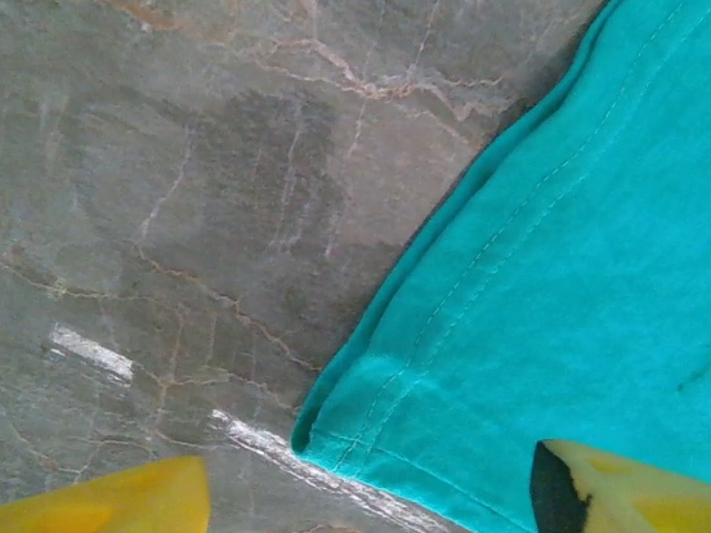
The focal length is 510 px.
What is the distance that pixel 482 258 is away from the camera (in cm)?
12.1

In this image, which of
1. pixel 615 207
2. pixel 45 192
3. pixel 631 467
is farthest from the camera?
pixel 615 207

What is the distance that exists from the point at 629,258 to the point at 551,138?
3.8 cm

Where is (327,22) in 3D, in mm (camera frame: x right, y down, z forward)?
(-6, -50, 105)

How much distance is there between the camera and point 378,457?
126mm

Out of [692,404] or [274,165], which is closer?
[274,165]

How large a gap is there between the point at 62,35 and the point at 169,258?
0.154 ft

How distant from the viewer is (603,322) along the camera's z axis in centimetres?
12.9

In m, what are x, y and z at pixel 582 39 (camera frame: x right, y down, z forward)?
(0.052, -0.052, 0.115)

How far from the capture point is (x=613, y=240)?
0.414 feet

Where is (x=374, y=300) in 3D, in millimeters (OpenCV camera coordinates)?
(4, 8, 119)

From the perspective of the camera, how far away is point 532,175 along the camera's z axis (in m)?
0.118

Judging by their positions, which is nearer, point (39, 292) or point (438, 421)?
point (39, 292)

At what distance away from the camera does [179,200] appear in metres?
0.108

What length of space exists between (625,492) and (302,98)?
9.2cm

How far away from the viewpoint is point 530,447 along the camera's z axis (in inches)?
5.27

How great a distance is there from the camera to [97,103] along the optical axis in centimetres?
10.1

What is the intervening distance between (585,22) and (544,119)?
2.3 centimetres

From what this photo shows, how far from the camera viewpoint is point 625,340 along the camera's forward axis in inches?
5.15

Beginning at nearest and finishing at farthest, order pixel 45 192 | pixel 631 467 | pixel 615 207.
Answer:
pixel 631 467 → pixel 45 192 → pixel 615 207

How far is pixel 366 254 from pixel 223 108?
4.4 centimetres

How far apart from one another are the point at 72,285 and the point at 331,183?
60 mm
